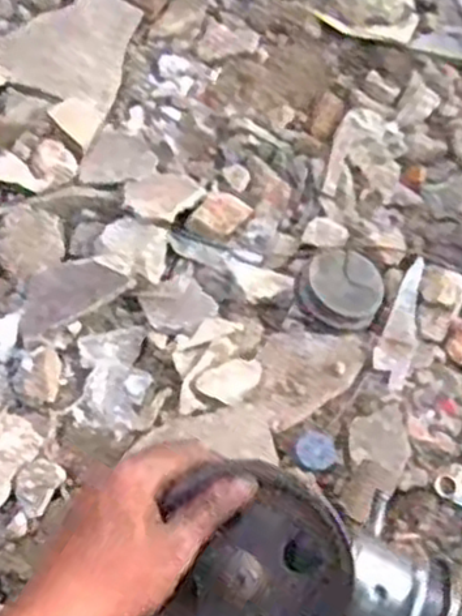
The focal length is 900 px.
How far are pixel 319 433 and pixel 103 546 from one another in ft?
0.924

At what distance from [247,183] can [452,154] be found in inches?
7.79

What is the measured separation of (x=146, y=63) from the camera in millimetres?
875

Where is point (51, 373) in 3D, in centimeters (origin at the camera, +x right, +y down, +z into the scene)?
(-14.1, 5.2, 70.2)

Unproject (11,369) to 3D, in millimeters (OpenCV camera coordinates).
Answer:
(-172, 48, 697)

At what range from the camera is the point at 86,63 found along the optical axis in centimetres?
86.5

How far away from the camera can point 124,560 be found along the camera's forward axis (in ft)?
1.478

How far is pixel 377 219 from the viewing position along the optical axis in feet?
2.641

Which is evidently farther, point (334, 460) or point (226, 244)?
point (226, 244)

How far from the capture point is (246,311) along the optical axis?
0.746 metres

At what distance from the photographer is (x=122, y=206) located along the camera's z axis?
0.770 metres

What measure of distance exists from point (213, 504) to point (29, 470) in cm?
21.3

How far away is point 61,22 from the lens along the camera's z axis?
87.5 cm

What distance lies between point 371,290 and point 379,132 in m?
0.184

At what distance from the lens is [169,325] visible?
0.729 meters

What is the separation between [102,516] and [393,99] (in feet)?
1.837

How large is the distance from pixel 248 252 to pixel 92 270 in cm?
14.1

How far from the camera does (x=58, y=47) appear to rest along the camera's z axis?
86.3 cm

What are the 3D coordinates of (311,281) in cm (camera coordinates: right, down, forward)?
(6.5, -2.2, 73.5)

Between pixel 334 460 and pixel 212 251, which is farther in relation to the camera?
pixel 212 251
